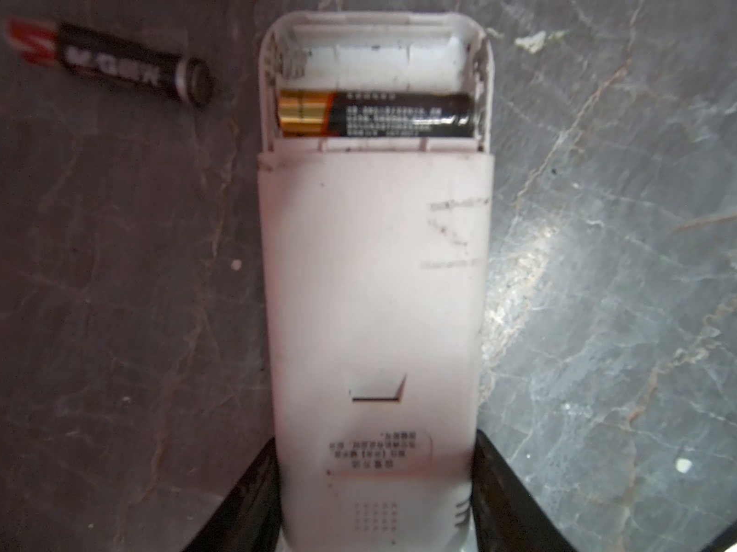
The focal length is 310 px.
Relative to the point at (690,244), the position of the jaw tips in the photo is lower.
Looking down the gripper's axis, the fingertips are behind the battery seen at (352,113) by 14mm.
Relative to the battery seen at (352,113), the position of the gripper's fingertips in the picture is lower.
